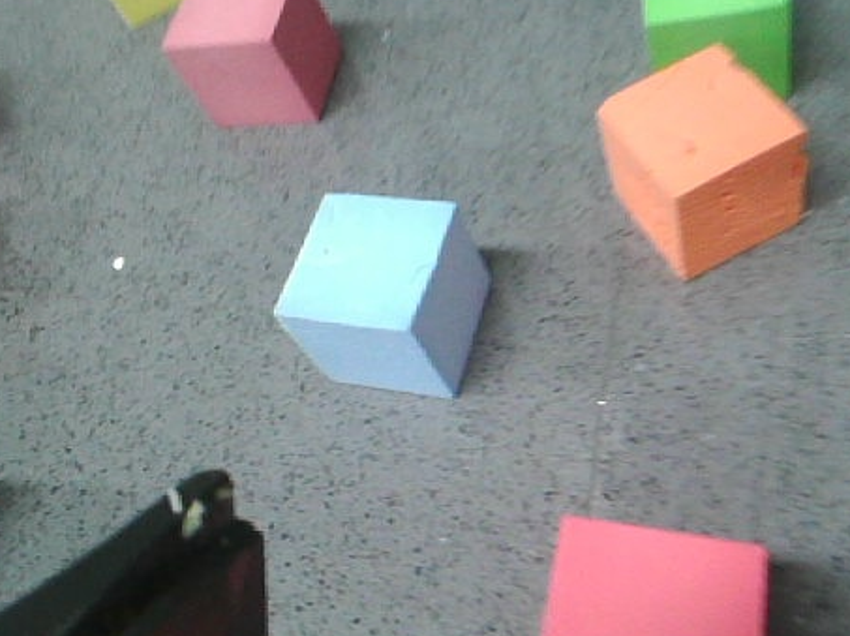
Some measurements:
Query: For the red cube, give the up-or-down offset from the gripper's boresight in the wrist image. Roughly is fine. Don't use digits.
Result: twelve centimetres down
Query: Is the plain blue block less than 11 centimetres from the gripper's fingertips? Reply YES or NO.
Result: NO
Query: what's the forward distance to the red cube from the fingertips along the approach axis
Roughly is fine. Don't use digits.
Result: eleven centimetres
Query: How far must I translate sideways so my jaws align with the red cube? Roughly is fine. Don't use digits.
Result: three centimetres to the right
